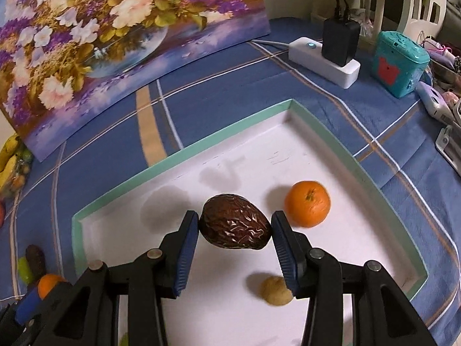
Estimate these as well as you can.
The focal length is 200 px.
**Give your best guess for how wide the brown fruit located at (x=231, y=222) is.**
Approximately 4.1 cm

**When you look at this photo, can you tell me which of the two, the brown fruit located at (x=231, y=222) or the tray located at (x=218, y=321), is positioned farther away from the camera that took it?**
The tray

**What depth would a depth sensor at the camera report for the orange located at (x=307, y=201)?**
Approximately 14.5 cm

